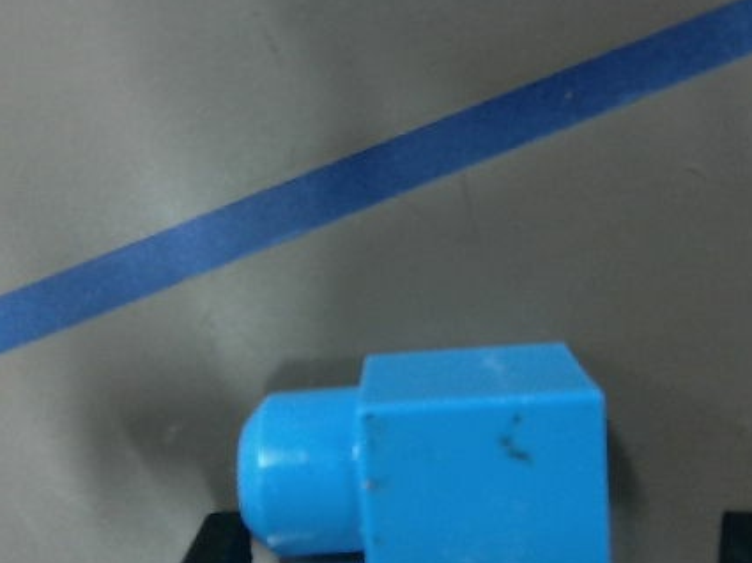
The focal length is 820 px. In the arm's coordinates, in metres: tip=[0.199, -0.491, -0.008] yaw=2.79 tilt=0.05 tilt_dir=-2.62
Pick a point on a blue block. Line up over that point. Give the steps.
Blue block: pixel (464, 459)
Where the gripper would land: (491, 531)
Offset right in the image ≈ -0.007 m
Offset up in the image ≈ 0.026 m
Image right, in the arm's axes = (cos(yaw), sin(yaw)) = (cos(2.79), sin(2.79)) = (-0.939, 0.344)
Image up, in the arm's axes = (-sin(yaw), cos(yaw)) = (-0.344, -0.939)
Move = offset right × image right + offset up × image up = -0.007 × (-0.939, 0.344) + 0.026 × (-0.344, -0.939) = (-0.002, -0.027) m
New position = tip + move = (0.199, -0.491) + (-0.002, -0.027) = (0.197, -0.518) m
Length of the move = √((-0.002)² + (-0.027)²) = 0.027 m
Already lined up (within 0.02 m)? 0.027 ≥ 0.02, so no
